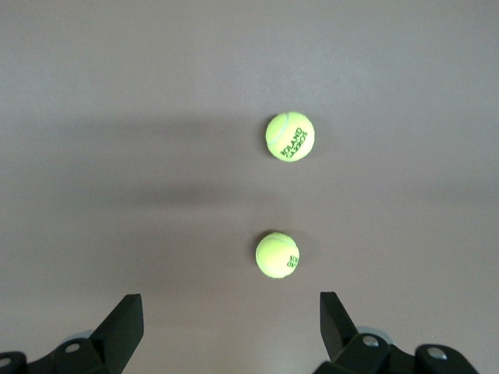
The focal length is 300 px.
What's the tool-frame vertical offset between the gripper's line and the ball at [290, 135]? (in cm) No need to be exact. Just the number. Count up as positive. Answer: 10
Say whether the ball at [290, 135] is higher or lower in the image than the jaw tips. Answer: higher
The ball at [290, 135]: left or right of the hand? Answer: right
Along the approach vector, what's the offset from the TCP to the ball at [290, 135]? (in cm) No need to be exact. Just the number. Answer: 25
